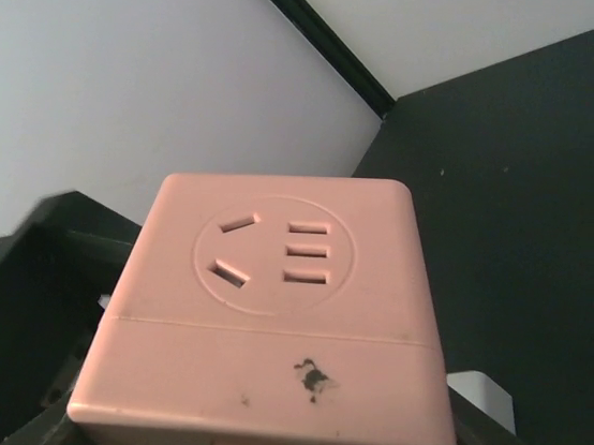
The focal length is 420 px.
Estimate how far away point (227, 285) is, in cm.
8.3
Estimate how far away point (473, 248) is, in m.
0.419
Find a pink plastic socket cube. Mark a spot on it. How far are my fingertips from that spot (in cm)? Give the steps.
Where the fingertips would meet: pixel (258, 393), depth ≈ 9.6 cm
Pink plastic socket cube: pixel (264, 366), depth ≈ 7.2 cm
Forward = object depth - fingertip depth = 7.2 - 9.6 = -2.4 cm
Right of the fingertips ≈ 0.0 cm
Down from the fingertips ≈ -1.3 cm
Distance = √(forward² + right² + down²) = √((-2.4)² + 0.0² + (-1.3)²) = 2.7 cm
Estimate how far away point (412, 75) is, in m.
0.708
